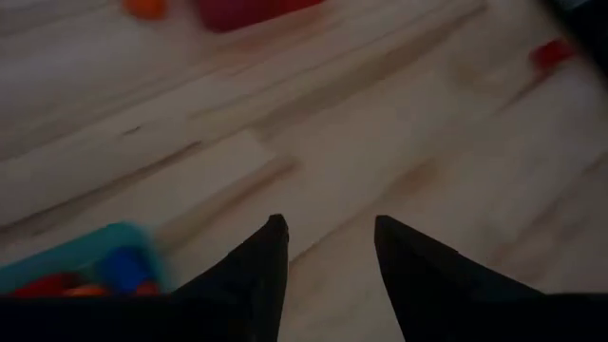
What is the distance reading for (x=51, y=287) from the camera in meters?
0.214

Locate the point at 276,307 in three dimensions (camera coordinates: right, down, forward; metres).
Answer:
(-0.008, 0.038, 0.087)

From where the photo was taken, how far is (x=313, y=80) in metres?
0.353

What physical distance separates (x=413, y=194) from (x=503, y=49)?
0.940 feet

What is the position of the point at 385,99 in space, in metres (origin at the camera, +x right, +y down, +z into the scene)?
(0.096, -0.090, 0.371)

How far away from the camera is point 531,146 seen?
1.350ft

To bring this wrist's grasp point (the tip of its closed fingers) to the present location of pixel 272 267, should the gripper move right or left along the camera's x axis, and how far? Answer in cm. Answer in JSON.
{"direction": "left", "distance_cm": 1.9}

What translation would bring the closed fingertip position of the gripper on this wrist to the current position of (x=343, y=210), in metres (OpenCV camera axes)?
(0.029, 0.019, 0.210)

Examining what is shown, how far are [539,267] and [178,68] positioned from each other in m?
0.467

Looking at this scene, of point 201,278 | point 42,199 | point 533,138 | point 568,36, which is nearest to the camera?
point 201,278

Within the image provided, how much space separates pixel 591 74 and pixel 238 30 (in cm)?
54.9

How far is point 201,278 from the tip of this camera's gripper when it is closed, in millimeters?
57

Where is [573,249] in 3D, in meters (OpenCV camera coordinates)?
(0.336, 0.095, 0.382)

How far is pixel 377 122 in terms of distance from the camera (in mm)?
360

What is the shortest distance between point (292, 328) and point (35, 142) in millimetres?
279

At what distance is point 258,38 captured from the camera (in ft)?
1.150

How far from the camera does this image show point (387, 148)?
0.353 metres

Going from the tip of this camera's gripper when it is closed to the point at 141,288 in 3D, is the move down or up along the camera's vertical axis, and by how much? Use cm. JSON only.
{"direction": "down", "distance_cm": 6.6}

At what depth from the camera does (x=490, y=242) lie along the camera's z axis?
35.4 cm

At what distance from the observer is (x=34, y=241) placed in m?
0.246

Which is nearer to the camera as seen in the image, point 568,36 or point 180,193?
point 180,193

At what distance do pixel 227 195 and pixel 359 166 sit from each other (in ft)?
0.471

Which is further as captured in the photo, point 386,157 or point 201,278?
point 386,157

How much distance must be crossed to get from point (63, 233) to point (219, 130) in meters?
0.158

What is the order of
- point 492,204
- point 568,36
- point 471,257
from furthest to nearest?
point 568,36 → point 492,204 → point 471,257

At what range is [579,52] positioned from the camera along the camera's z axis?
0.493m
